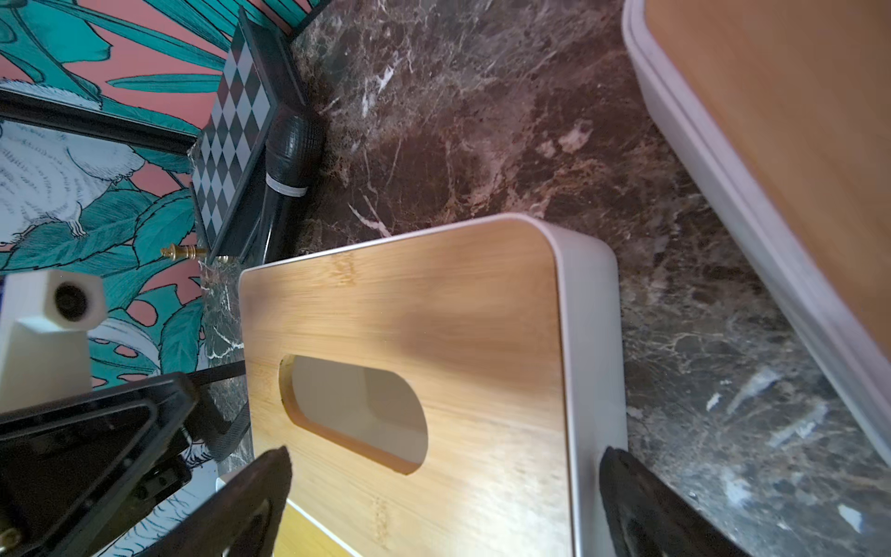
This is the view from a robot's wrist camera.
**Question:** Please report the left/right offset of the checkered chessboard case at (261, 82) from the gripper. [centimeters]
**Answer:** Left by 16.8 cm

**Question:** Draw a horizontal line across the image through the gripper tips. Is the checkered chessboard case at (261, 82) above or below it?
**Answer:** Above

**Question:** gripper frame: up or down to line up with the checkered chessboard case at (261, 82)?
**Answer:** Up

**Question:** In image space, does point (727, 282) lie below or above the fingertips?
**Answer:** Above

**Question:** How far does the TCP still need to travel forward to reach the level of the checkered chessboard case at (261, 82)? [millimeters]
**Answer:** About 270 mm

